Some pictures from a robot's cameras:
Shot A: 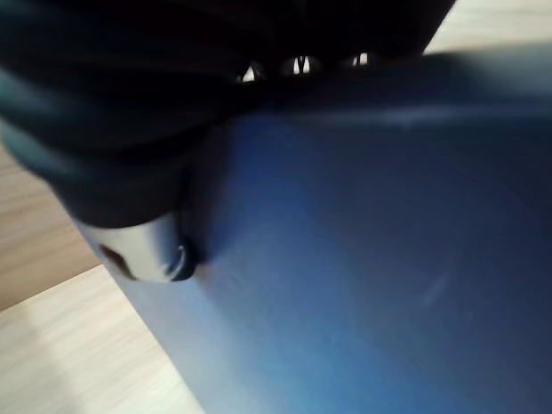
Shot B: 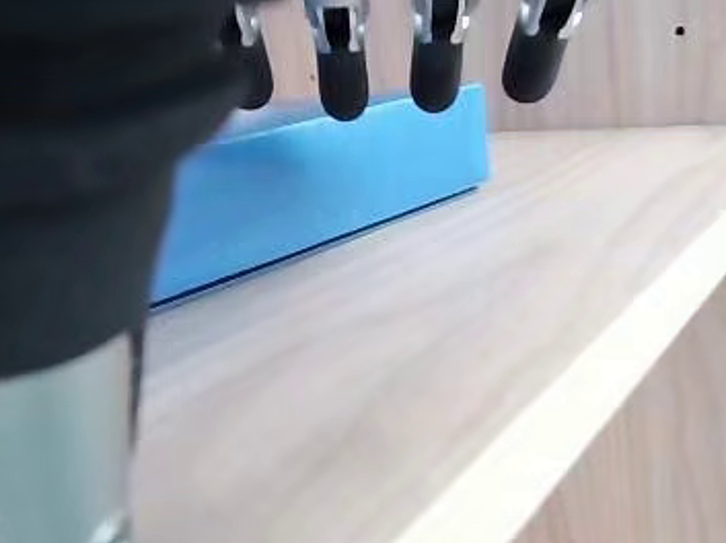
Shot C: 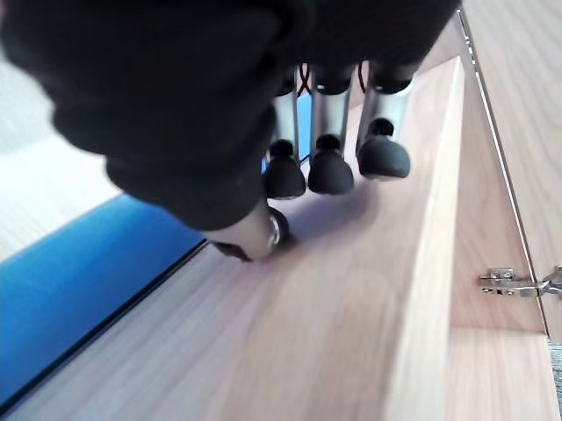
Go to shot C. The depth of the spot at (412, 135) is 0.156 m.
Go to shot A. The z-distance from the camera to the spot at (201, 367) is 0.156 m.
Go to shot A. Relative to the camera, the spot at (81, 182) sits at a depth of 0.062 m.
